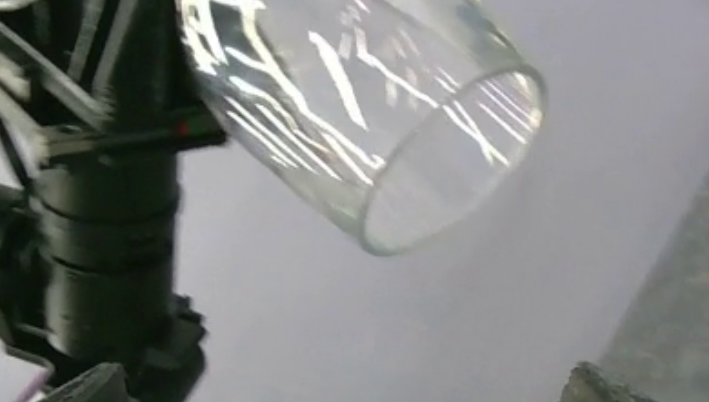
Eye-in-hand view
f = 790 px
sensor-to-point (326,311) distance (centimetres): 84
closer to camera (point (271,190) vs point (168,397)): point (168,397)
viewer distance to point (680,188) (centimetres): 89
